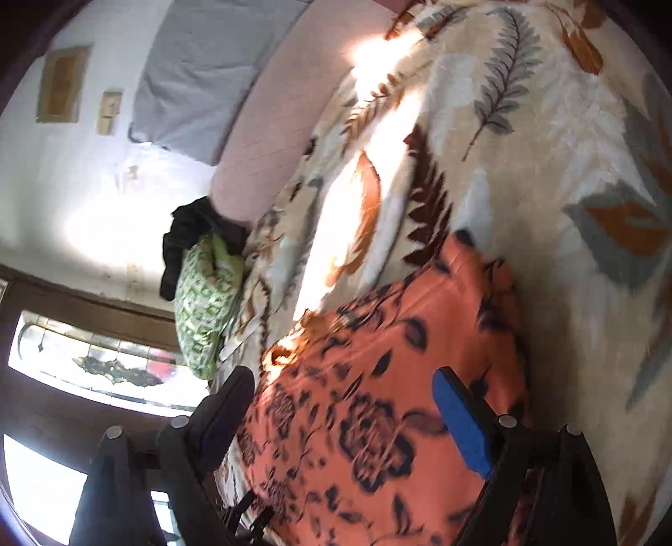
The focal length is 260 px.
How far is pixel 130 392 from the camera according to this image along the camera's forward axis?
910mm

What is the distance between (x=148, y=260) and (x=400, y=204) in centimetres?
130.1

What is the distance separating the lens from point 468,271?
0.121 m

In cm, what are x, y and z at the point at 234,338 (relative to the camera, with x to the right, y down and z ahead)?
(-26.5, 10.6, 60.2)

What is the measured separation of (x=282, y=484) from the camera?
9.86 inches

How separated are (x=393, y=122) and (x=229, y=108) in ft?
1.535

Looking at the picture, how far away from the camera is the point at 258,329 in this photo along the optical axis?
1.676 ft

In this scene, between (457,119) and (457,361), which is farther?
(457,119)

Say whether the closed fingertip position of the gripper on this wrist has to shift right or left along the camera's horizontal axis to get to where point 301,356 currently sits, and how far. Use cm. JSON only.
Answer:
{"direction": "left", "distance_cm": 4.5}

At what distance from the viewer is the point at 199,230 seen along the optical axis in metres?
0.667

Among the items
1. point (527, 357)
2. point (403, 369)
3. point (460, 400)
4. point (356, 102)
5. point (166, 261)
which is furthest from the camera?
point (166, 261)

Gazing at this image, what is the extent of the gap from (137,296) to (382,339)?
60.27 inches

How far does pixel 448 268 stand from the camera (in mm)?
137

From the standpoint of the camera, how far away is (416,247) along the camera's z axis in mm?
206

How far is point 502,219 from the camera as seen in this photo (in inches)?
5.34

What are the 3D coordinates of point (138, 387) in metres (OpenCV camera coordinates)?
(-1.027, 0.463, 0.950)

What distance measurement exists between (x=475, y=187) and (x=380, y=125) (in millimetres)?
183

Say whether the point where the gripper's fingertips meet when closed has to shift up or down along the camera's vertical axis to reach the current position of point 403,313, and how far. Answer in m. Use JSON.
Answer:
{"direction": "up", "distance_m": 0.025}

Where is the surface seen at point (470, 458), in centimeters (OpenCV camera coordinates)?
(4.4, 5.5, 6.8)

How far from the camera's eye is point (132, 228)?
841 millimetres

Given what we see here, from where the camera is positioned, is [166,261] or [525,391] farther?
[166,261]

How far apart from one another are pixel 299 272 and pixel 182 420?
33.8 cm

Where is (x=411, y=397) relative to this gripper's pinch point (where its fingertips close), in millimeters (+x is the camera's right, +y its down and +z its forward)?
(42, 25, 16)

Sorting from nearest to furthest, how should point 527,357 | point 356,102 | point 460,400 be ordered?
point 460,400, point 527,357, point 356,102

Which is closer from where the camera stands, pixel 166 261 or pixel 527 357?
pixel 527 357

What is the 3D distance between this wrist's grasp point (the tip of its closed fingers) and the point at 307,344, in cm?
16.3

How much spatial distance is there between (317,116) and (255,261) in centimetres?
38.9
